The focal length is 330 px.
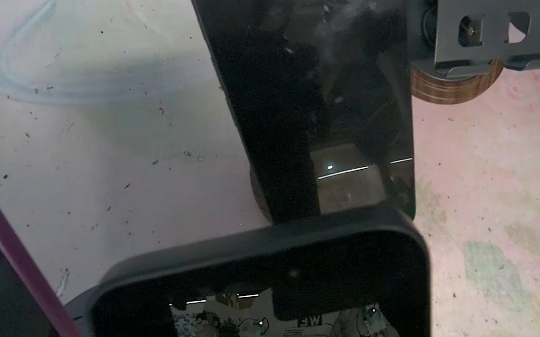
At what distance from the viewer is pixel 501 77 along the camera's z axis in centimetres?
22.3

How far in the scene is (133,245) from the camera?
221 millimetres

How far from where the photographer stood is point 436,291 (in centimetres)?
19.8

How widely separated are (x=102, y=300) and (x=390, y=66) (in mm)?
112

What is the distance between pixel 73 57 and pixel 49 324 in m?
0.19

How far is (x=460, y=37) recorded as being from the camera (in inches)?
7.22

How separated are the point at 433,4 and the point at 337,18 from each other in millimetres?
157

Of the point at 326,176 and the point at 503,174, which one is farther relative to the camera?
the point at 503,174

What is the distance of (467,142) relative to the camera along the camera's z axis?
0.22 meters

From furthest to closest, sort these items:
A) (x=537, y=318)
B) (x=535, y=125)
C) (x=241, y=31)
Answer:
(x=535, y=125), (x=537, y=318), (x=241, y=31)

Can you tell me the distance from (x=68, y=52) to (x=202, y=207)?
142 mm

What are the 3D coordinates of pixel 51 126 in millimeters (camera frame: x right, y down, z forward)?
(-144, -26, 244)

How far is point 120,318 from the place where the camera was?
0.224 ft

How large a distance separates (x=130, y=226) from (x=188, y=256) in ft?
0.57

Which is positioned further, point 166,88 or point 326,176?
point 166,88

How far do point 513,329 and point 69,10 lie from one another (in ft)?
1.20

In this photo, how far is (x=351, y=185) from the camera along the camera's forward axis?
0.15 meters

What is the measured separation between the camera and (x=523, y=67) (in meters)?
0.18

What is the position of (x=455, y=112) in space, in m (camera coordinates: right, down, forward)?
(0.132, -0.036, 0.221)

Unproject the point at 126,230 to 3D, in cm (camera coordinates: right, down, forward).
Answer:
(-9.0, 3.8, 22.4)

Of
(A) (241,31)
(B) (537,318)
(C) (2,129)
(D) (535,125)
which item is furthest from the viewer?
(C) (2,129)

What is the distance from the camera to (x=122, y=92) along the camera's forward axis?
0.804 ft
